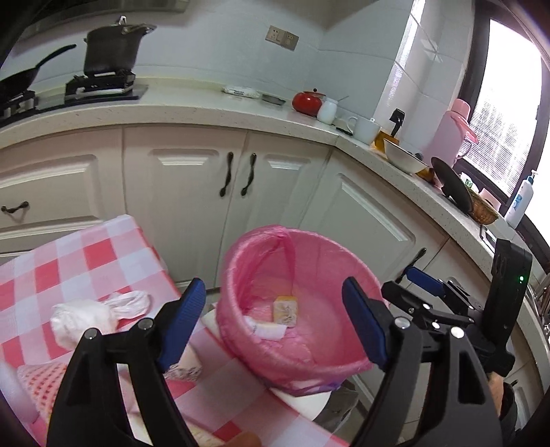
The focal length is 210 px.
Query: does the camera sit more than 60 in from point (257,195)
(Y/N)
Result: N.
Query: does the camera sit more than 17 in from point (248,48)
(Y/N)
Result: Y.
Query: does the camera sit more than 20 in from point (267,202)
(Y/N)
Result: Y.
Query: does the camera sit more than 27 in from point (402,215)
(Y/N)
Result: N.
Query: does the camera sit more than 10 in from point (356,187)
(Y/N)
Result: Y.
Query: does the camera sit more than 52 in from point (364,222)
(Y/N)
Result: N.
